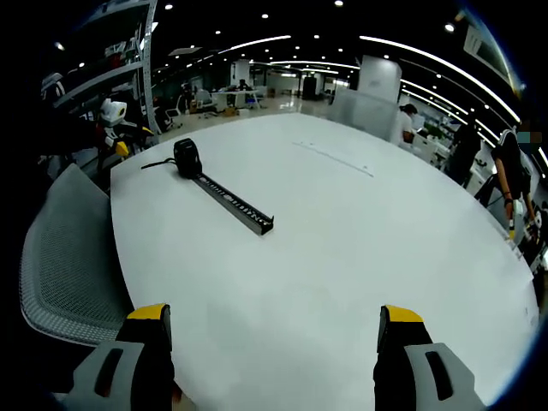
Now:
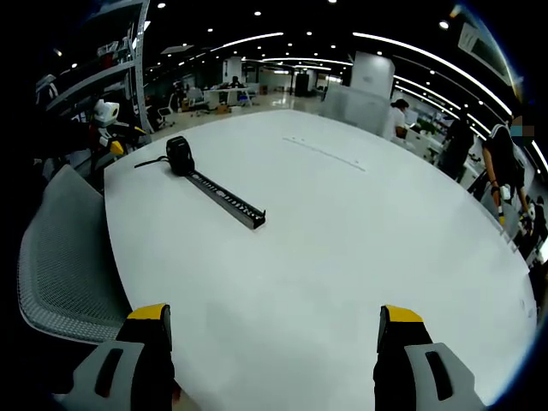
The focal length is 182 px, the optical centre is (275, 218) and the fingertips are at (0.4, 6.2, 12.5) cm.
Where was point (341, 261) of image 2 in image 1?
[346, 267]
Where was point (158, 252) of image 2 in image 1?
[164, 254]
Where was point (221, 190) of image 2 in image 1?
[228, 194]
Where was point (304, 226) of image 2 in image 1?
[311, 232]
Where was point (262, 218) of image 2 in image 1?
[270, 224]
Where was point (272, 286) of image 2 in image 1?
[278, 292]
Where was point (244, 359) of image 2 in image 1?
[247, 362]
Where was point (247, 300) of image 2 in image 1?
[252, 305]
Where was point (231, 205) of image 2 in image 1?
[239, 209]
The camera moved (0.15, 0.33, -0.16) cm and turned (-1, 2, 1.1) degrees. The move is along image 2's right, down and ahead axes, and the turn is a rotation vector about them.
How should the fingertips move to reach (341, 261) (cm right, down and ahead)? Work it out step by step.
In image 1: (346, 267)
Lens distortion: small
Corrected for the turn = (346, 267) rotated by (1, -2, -1.1) degrees = (339, 262)
Disparity in x = 339 − 341 = -2 px, too small to triangulate
Estimated depth ≈ 24.0 cm
Right of the camera ≈ 9.2 cm
Down from the camera ≈ 6.1 cm
From the fingertips = (right, down, depth) − fingertips = (9.2, 6.1, 24.0) − (0.4, 6.2, 12.5) = (8.8, -0.1, 11.5) cm
Between the fingers? no
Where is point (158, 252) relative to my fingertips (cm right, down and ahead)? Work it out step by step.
In image 1: (164, 254)
Lens distortion: too large to triangulate
Estimated depth ≈ 22.6 cm
Right of the camera ≈ -17.3 cm
Down from the camera ≈ 5.0 cm
From the fingertips = (right, down, depth) − fingertips = (-17.3, 5.0, 22.6) − (0.4, 6.2, 12.5) = (-17.7, -1.2, 10.1) cm
Between the fingers? no
